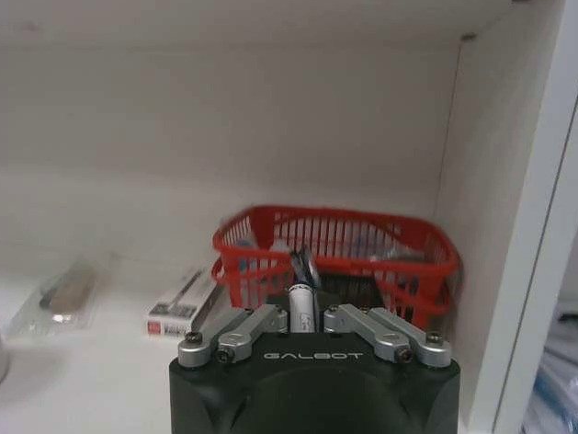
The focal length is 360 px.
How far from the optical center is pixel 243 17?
1.076 ft

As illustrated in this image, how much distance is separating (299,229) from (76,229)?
38.5cm

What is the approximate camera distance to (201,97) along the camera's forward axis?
501 millimetres

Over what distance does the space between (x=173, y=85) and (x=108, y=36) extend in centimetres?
10.0

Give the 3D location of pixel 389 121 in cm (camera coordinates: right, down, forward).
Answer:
(12.9, -12.3, 46.7)

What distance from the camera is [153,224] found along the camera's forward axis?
0.572 meters

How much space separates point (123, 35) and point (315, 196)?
313mm

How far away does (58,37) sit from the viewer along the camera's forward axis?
443 millimetres

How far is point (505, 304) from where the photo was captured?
0.261 metres

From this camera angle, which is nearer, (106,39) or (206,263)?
(106,39)

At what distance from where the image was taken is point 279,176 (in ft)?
1.680

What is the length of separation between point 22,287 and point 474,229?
0.575 m

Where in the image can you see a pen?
(301,298)

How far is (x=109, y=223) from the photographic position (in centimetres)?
58.7

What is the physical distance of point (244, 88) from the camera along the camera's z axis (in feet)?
1.600

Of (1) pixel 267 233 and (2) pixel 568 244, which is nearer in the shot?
(2) pixel 568 244

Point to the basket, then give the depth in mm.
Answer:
[335, 245], 507 mm

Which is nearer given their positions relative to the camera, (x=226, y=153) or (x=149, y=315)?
(x=149, y=315)

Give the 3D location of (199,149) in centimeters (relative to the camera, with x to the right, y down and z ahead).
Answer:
(-13.0, -9.8, 52.3)
